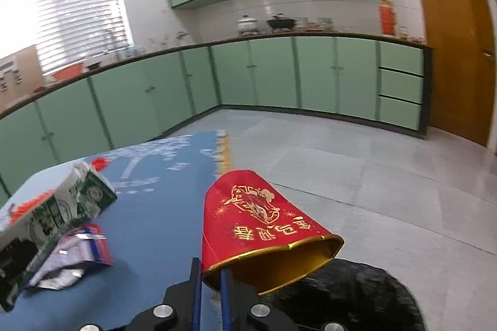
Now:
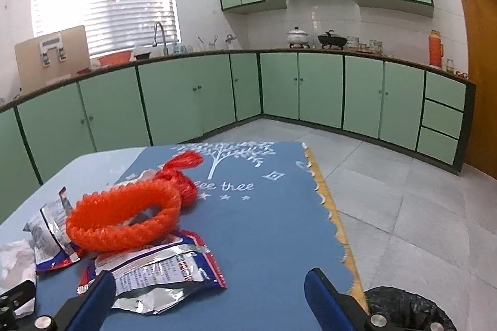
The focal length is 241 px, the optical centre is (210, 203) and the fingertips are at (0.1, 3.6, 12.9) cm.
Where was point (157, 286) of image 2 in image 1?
[64, 268]
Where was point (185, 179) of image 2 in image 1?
[97, 181]
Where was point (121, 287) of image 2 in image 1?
[41, 271]
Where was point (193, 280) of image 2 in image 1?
[87, 261]
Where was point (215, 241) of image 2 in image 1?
[115, 229]
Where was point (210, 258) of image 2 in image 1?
[103, 243]
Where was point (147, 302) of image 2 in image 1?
[59, 281]
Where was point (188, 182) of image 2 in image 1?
[100, 184]
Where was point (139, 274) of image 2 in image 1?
[53, 260]
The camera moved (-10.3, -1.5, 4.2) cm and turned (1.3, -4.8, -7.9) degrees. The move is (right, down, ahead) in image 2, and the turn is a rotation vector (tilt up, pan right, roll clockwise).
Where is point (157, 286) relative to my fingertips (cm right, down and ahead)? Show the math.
In image 1: (64, 268)
Lens distortion: too large to triangulate
Depth by eye ≈ 18.8 cm
Right of the camera ≈ -4.4 cm
Down from the camera ≈ 6.9 cm
Offset = (right, down, depth) - fingertips = (-4.4, 6.9, 18.8) - (0.1, 3.6, 12.9) = (-4.5, 3.3, 5.9) cm
Is that point where the fingertips would close? no
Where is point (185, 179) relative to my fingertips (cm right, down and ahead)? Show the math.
In image 1: (97, 181)
Lens distortion: too large to triangulate
Depth by eye ≈ 29.9 cm
Right of the camera = (x - centre x) * depth / focal length = (185 - 210) * 29.9 / 241 = -3.1 cm
Down from the camera = (y - centre y) * depth / focal length = (179 - 203) * 29.9 / 241 = -3.0 cm
Offset = (right, down, depth) - fingertips = (-3.1, -3.0, 29.9) - (0.1, 3.6, 12.9) = (-3.2, -6.6, 17.0) cm
Is that point where the fingertips would close? no
